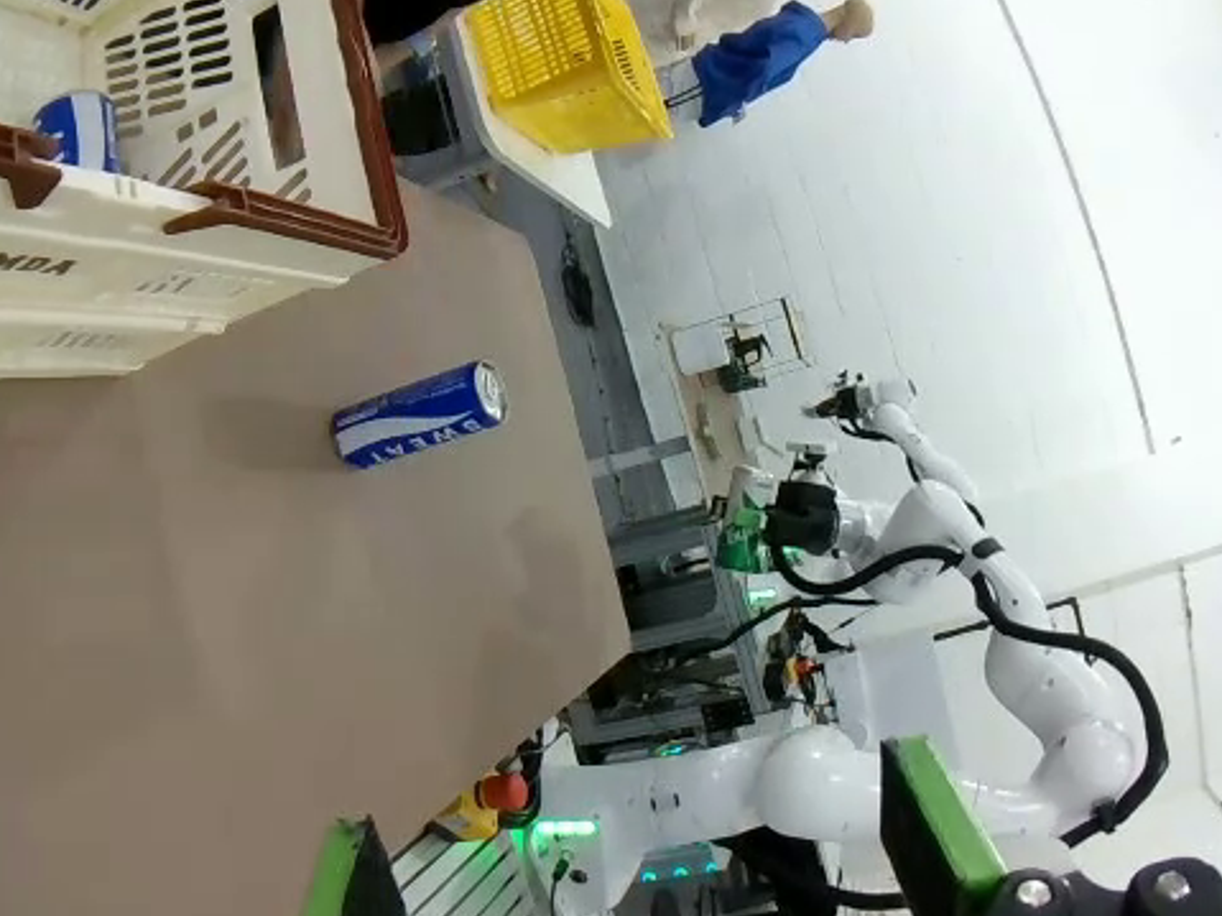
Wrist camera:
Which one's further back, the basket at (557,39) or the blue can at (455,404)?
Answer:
basket
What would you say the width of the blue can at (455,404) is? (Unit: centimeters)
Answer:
5.2
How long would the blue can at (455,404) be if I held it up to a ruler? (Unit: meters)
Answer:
0.136
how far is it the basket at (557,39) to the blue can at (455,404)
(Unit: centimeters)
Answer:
79.4
